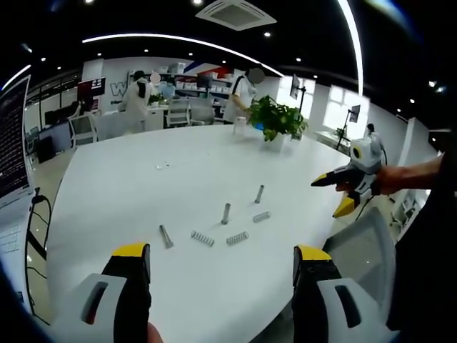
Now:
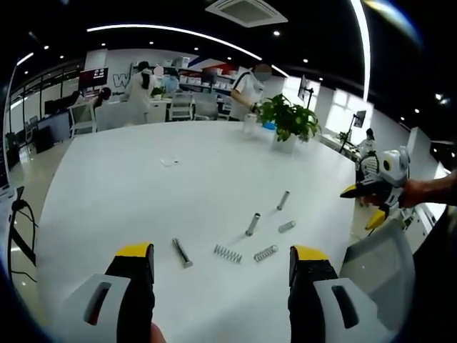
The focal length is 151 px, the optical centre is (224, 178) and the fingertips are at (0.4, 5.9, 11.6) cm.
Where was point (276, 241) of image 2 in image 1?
[249, 228]
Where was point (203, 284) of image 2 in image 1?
[181, 261]
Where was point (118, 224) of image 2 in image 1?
[117, 218]
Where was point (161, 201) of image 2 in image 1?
[153, 198]
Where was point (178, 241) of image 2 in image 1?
[164, 227]
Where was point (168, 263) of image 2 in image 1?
[155, 244]
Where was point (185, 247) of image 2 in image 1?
[169, 232]
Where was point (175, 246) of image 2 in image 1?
[161, 232]
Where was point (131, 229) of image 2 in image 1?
[127, 221]
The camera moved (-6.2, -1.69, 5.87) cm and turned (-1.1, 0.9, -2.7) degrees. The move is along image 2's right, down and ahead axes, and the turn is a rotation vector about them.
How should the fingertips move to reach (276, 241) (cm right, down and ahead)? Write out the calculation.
In image 1: (249, 228)
Lens distortion: too large to triangulate
Depth ≈ 29.5 cm
Right of the camera ≈ 11.3 cm
Down from the camera ≈ 13.7 cm
Offset = (right, down, depth) − fingertips = (11.3, 13.7, 29.5) − (0.4, 5.9, 11.6) = (10.9, 7.8, 17.9) cm
Between the fingers? no
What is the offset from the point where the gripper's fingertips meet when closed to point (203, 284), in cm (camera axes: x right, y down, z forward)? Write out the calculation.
In image 1: (181, 261)
Lens distortion: too large to triangulate
Depth ≈ 19.4 cm
Right of the camera ≈ -3.3 cm
Down from the camera ≈ 16.8 cm
Offset = (right, down, depth) − fingertips = (-3.3, 16.8, 19.4) − (0.4, 5.9, 11.6) = (-3.7, 10.9, 7.8) cm
Between the fingers? no
